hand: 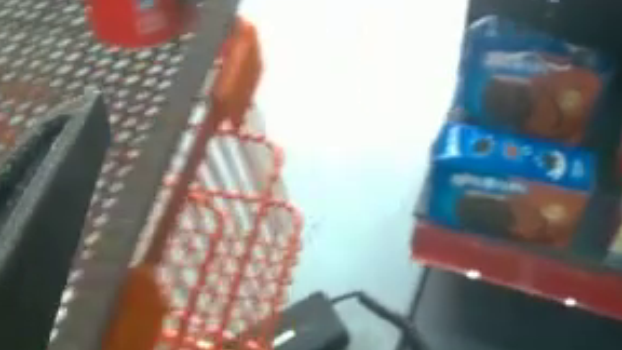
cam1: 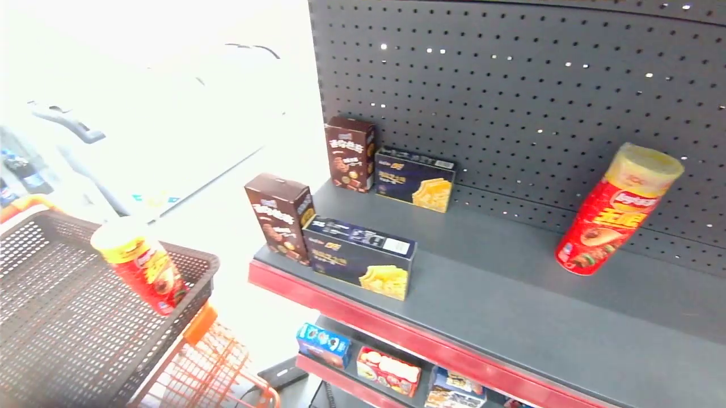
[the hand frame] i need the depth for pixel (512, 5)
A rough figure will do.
about 25 inches
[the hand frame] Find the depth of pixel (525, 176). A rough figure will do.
about 21 inches
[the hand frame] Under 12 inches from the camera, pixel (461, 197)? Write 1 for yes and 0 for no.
0
